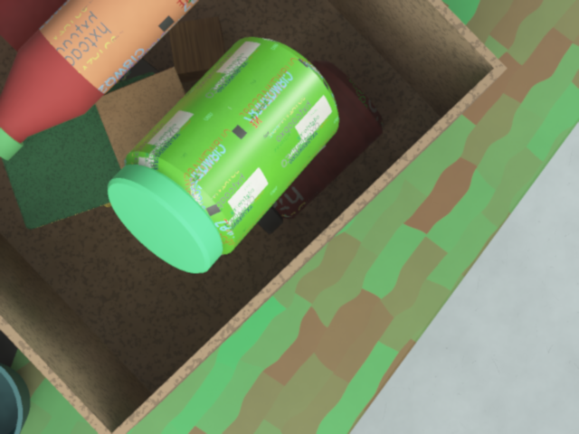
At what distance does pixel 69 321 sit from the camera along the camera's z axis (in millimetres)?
835

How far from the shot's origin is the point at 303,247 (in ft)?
2.914

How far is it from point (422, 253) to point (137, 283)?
20.7cm

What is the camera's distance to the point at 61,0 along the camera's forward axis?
82.9 centimetres

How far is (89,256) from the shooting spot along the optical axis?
888mm

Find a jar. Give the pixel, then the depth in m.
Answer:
(224, 154), 0.660 m

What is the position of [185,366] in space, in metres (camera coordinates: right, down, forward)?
(-0.056, 0.082, 0.667)

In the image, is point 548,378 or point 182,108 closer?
point 182,108

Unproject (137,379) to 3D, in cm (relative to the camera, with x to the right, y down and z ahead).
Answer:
(-10.9, 11.6, 87.8)

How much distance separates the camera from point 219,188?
0.656m

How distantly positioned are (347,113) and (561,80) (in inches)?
7.03

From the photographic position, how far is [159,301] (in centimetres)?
88.6

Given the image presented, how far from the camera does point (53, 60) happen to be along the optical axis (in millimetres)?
722

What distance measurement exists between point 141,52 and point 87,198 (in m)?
0.105

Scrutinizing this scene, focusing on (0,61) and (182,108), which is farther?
(0,61)

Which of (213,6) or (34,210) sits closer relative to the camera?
(34,210)

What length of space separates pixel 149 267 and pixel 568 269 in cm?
98.5

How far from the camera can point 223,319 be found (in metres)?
0.885
